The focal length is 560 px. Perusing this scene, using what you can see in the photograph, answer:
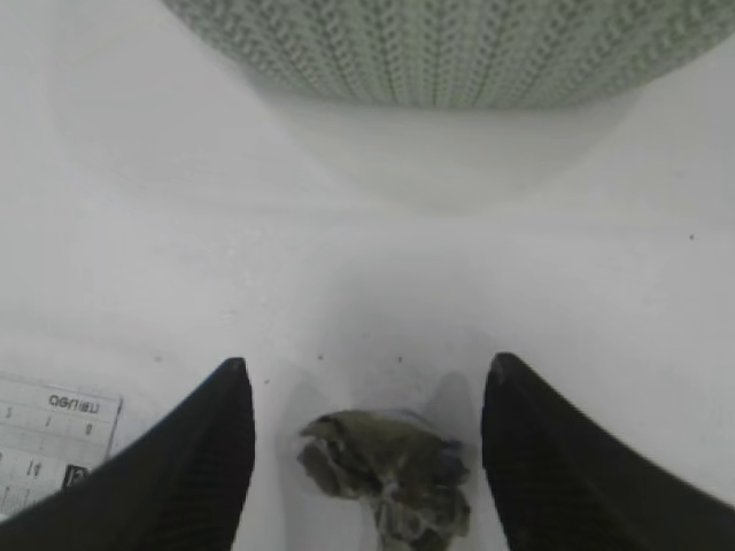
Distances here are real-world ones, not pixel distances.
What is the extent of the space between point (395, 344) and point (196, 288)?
0.05 meters

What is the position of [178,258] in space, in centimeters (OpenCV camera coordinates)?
(-5.1, 0.1, 15.0)

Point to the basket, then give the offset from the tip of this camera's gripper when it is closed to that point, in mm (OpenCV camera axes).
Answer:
[448, 52], offset (16, -64, -14)

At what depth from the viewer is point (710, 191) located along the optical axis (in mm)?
141

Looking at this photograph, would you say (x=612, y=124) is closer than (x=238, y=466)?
No

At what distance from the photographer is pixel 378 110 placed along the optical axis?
0.15m

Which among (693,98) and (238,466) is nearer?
(238,466)

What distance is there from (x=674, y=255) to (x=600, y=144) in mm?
33

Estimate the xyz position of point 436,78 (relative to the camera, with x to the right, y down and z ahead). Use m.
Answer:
(0.014, -0.037, 0.121)

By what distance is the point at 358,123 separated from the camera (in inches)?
6.06

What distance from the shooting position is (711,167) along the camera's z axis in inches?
5.61

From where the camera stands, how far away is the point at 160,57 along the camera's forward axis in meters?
0.16

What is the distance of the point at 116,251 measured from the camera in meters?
0.15

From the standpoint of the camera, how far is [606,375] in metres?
0.13

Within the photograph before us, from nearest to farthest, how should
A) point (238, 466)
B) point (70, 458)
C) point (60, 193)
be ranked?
point (238, 466) → point (70, 458) → point (60, 193)

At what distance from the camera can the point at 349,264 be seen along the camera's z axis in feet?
0.48

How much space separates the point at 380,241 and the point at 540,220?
41mm

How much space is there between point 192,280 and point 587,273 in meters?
0.10
